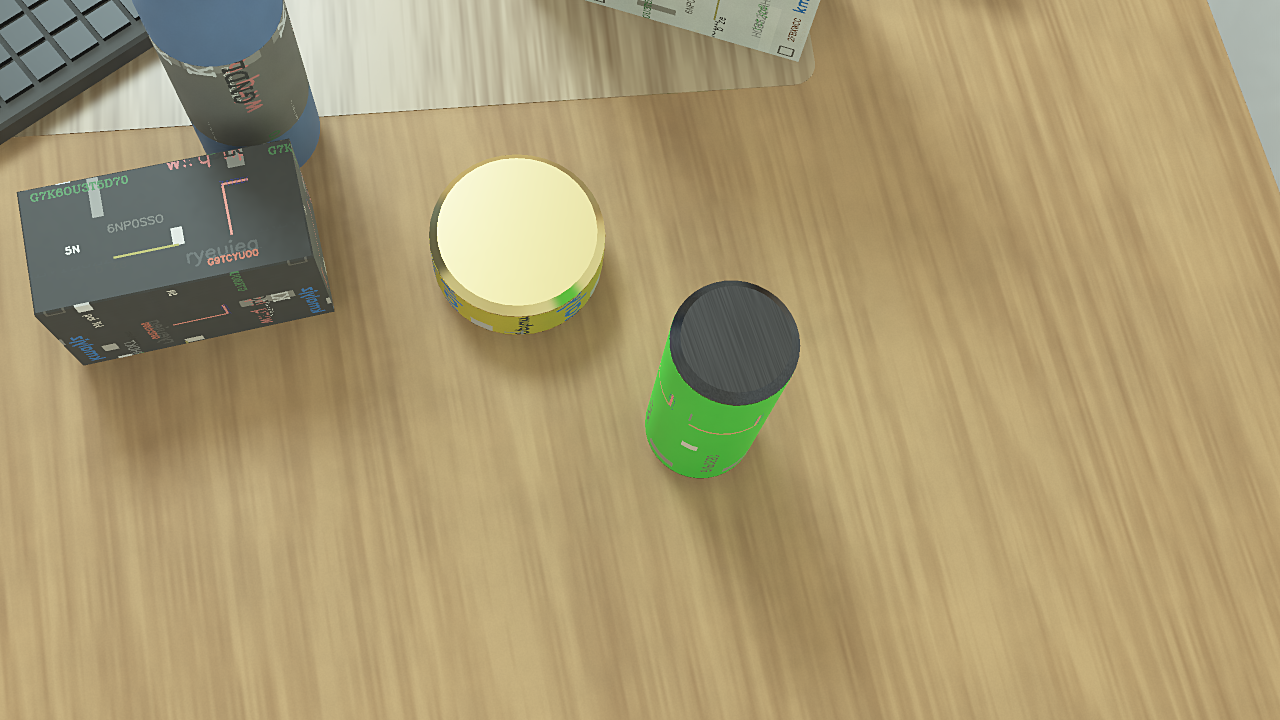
Operator: Distance of point (739,285) from the lens?
Robot: approx. 56.7 centimeters
Operator: Report the depth value at point (297,20).
Robot: approx. 73.8 centimeters
Operator: Depth reading at the can at (517,244)?
Robot: approx. 67.1 centimeters
Operator: Is point (131,117) or the box at (174,252) the nearer one?
Robot: the box at (174,252)
Operator: Check whether the distance from the camera to point (1202,481) exceeds 30 centimeters.
Robot: yes
Operator: What's the as-the-crow-flies distance from the can at (517,244) to the box at (174,252)?
Robot: approx. 15.6 centimeters
